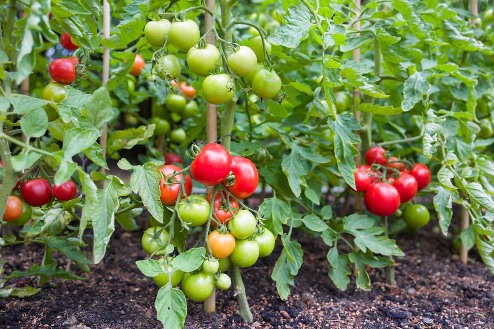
**From this vantage point, how far off is the green tomato @ column 197, row 286?
A. 81.7 centimeters
B. 172.1 centimeters**
A

**In this image, which is closer: the ripe red tomato @ column 211, row 165 or the cluster of red tomatoes @ column 389, row 185?
A. the cluster of red tomatoes
B. the ripe red tomato**
B

**How far does point column 227, row 224 lie from the point of view of this shot?
A. 143.7 centimeters
B. 30.5 centimeters
C. 85.7 centimeters
D. 51.1 centimeters**
C

**Now find how far the green tomato @ column 197, row 286 is from the ripe red tomato @ column 211, row 165.
A. 8.9 centimeters
B. 4.2 centimeters
C. 19.0 centimeters**
C

**Compare point column 167, row 232 with point column 379, row 177: which one is closer to the camera?
A. point column 167, row 232
B. point column 379, row 177**
A

**From where this photo was taken, how far away is point column 341, row 104?
A. 34.2 centimeters
B. 63.8 centimeters
C. 119.1 centimeters**
C

**need distance the cluster of red tomatoes @ column 389, row 185 to point column 167, row 232
A. 45.2 centimeters
B. 88.0 centimeters**
A

